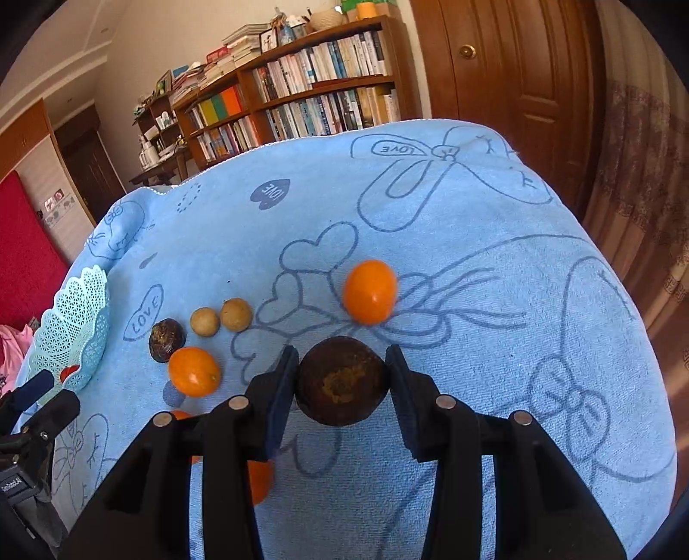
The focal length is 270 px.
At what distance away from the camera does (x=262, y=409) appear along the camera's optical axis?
7.6cm

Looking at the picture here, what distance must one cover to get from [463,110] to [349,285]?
3.856 feet

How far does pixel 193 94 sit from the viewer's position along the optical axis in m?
1.154

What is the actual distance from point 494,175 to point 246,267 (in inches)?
11.56

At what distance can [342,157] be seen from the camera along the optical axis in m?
0.379

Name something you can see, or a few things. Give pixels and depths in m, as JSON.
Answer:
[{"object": "dark brown round fruit", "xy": [340, 381], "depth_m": 0.102}]

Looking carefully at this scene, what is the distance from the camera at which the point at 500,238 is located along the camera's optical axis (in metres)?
0.200

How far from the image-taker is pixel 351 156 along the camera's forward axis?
0.376 meters

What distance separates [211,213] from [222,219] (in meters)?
0.046

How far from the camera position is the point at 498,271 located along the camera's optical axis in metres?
0.180

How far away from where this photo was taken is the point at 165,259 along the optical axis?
305 mm

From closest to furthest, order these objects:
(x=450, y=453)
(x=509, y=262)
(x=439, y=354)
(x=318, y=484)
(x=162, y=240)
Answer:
(x=450, y=453) → (x=318, y=484) → (x=439, y=354) → (x=509, y=262) → (x=162, y=240)

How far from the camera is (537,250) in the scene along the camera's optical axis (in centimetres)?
18.1

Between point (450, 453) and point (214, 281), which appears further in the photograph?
point (214, 281)

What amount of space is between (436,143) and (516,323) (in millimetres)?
306

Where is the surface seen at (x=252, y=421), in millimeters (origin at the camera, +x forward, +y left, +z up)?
(71, 28, -43)

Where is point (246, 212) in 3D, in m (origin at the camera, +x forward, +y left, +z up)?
(0.329, 0.127, 0.096)

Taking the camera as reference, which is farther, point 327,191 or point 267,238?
point 327,191
